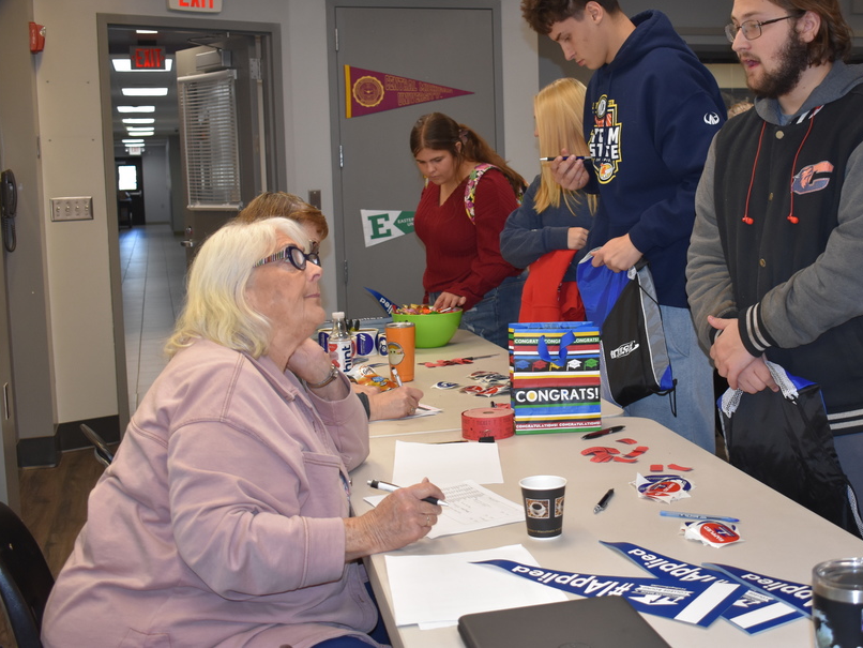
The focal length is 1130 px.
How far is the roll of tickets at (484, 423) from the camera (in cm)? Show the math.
Edge pixels: (461, 425), (514, 422)
Actual span ≈ 12.2 cm
Span in pixels = √((514 - 461)² + (425 - 422)²) = 53 px
Depth = focal length · actual span / span in pixels = 1130 · 12.2 / 53 = 260.1 cm
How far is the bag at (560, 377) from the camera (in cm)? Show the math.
Edge pixels: (555, 322), (555, 432)
Actual span ≈ 25.7 cm
Span in pixels = 432 - 322 = 110 px
Depth = focal length · actual span / span in pixels = 1130 · 25.7 / 110 = 264.0 cm
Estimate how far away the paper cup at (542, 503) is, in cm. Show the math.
Edge pixels: (542, 475), (542, 540)
Actual span ≈ 10.8 cm
Span in pixels = 540 - 475 = 65 px
Depth = focal length · actual span / span in pixels = 1130 · 10.8 / 65 = 187.8 cm
